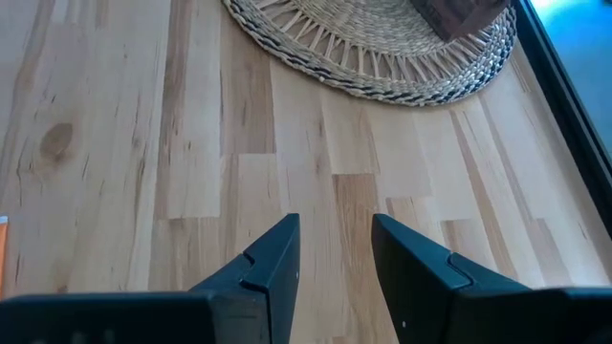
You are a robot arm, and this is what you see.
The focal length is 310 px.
1. gripper to the brown wooden box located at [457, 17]: go left or go right?
1: left
2: right
2
2. What's the remaining forward stroke to the brown wooden box?
1: 274 millimetres
2: 80 millimetres
3: 148 millimetres
1
